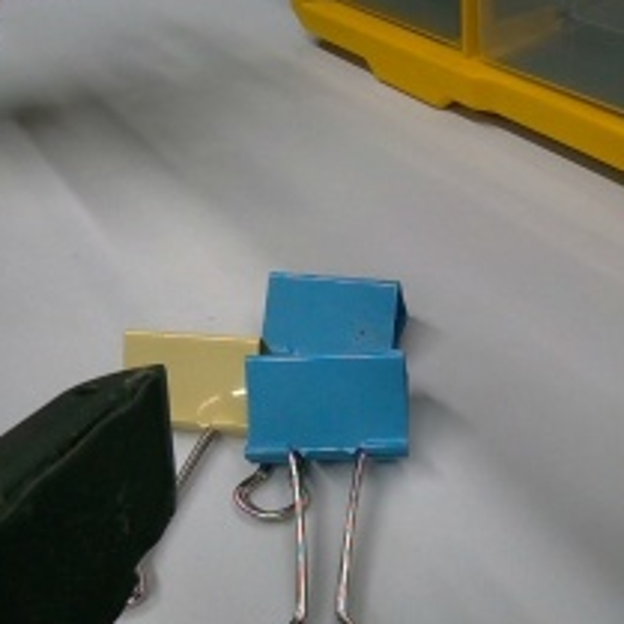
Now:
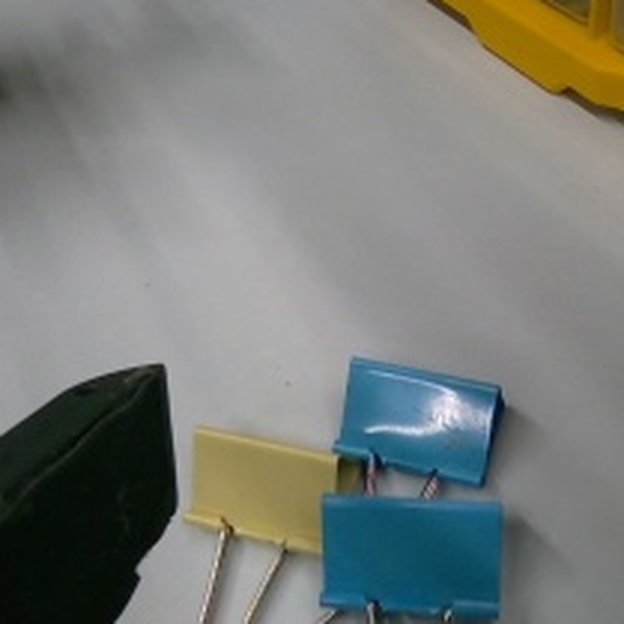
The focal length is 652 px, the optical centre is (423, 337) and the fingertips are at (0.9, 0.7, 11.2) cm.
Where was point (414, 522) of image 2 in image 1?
[328, 372]
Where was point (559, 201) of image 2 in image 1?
[448, 177]
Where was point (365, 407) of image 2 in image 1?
[284, 307]
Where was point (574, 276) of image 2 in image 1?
[463, 225]
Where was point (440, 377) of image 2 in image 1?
[347, 279]
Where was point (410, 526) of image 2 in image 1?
[325, 376]
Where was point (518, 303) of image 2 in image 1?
[416, 245]
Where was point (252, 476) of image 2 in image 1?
[179, 366]
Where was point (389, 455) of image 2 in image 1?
[307, 347]
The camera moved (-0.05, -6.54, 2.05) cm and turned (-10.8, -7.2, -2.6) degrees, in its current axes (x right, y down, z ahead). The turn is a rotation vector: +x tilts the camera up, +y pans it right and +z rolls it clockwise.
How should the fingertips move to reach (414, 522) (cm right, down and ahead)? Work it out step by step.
In image 1: (328, 372)
Lens distortion: small
Without the rotation = (328, 372) rotated by (10.8, 7.2, 2.6) degrees = (412, 246)
Disparity in y = 246 - 522 = -276 px
Pixels from centre = 246 - 337 = -91 px
Depth = (focal length · move down - pixels from centre · move ahead) / disparity = (652 · (-6.54) - (-91) · 2.05) / (-276) = (-4264.08 - (-186.55)) / (-276) = -4077.53 / (-276) = 14.8 cm
Right of the camera = (x - centre x) · depth / focal length = (414 - 423) · 14.8 / 652 = -0.2 cm
Down from the camera = (y - centre y) · depth / focal length = (522 - 337) · 14.8 / 652 = 4.2 cm
Offset = (right, down, depth) - fingertips = (-0.2, 4.2, 14.8) - (0.9, 0.7, 11.2) = (-1.1, 3.5, 3.6) cm
Between the fingers? no
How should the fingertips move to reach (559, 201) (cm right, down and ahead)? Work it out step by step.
In image 1: (448, 177)
Lens distortion: small
Without the rotation = (448, 177) rotated by (10.8, 7.2, 2.6) degrees = (547, 39)
Disparity in y = 39 - 201 = -162 px
Pixels from centre = 39 - 337 = -298 px
Depth = (focal length · move down - pixels from centre · move ahead) / disparity = (652 · (-6.54) - (-298) · 2.05) / (-162) = (-4264.08 - (-610.9)) / (-162) = -3653.18 / (-162) = 22.6 cm
Right of the camera = (x - centre x) · depth / focal length = (559 - 423) · 22.6 / 652 = 4.7 cm
Down from the camera = (y - centre y) · depth / focal length = (201 - 337) · 22.6 / 652 = -4.7 cm
Offset = (right, down, depth) - fingertips = (4.7, -4.7, 22.6) - (0.9, 0.7, 11.2) = (3.8, -5.4, 11.4) cm
Between the fingers? no
